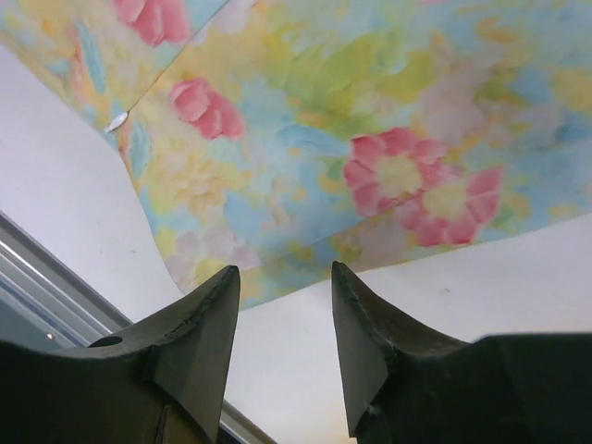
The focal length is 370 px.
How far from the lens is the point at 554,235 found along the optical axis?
15.1 centimetres

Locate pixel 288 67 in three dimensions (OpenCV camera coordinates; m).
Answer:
(-0.004, -0.061, 0.141)

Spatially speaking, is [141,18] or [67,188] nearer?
[141,18]

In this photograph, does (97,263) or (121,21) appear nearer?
(121,21)

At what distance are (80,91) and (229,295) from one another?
0.14 meters

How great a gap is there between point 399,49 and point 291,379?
0.24m

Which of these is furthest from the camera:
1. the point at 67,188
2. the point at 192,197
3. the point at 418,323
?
the point at 67,188

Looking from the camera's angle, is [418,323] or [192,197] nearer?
[418,323]

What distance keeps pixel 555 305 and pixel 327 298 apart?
11.3cm

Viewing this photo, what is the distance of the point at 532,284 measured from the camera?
16.7cm

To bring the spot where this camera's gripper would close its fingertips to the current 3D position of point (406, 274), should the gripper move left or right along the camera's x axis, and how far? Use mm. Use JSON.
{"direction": "right", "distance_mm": 61}

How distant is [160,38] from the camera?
155 millimetres

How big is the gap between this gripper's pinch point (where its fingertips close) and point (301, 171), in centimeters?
4.5

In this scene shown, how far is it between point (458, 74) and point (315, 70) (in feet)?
0.17

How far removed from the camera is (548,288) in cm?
16.5

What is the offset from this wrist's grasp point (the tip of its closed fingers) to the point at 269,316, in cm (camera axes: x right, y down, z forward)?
(-1.4, 4.2, 9.4)

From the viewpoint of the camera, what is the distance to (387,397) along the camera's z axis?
0.201 ft

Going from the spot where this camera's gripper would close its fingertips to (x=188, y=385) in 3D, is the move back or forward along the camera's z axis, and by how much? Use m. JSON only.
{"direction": "back", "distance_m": 0.067}

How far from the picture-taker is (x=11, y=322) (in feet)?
1.26

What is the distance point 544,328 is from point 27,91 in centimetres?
30.0

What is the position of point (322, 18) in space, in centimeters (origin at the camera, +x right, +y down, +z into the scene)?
(0.9, -7.4, 13.0)

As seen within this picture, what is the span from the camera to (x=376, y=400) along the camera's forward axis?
0.07 meters

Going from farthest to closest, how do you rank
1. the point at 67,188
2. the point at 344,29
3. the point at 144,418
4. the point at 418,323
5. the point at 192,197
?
the point at 67,188
the point at 192,197
the point at 344,29
the point at 418,323
the point at 144,418

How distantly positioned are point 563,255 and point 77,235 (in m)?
0.29

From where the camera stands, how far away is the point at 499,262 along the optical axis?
0.17 meters

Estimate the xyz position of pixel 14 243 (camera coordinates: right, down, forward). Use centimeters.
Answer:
(-23.4, 1.6, 29.8)

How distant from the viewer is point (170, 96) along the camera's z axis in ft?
0.55
